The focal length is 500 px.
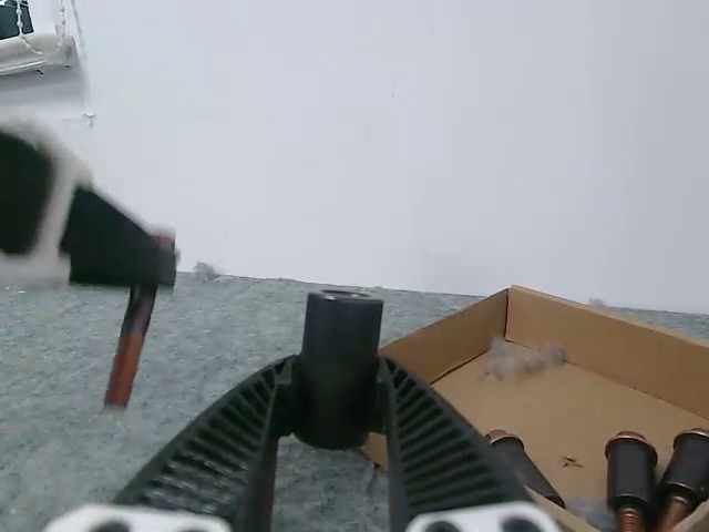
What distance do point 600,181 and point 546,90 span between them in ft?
0.251

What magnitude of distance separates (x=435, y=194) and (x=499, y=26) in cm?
13.0

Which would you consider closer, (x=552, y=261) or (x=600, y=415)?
(x=600, y=415)

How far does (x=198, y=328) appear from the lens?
0.410 m

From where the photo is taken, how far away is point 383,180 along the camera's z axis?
42.9 centimetres

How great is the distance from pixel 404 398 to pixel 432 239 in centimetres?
33.2

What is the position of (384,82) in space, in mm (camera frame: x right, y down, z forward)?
(28, -142, 399)

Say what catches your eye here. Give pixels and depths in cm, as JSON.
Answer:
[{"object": "black sleeve", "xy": [338, 359], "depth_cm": 11.6}]

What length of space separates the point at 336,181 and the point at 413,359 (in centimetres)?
21.7

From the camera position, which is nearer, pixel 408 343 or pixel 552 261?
pixel 408 343

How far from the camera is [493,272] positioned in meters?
0.418

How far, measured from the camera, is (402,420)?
100 millimetres

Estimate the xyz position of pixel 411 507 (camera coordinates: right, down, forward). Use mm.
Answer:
(10, 38, 79)

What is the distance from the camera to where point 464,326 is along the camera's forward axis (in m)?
0.301

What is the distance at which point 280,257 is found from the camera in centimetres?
50.6

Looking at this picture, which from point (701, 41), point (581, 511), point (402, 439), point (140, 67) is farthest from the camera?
point (140, 67)

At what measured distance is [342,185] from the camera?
17.66 inches

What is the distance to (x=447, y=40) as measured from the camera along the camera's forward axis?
370 millimetres
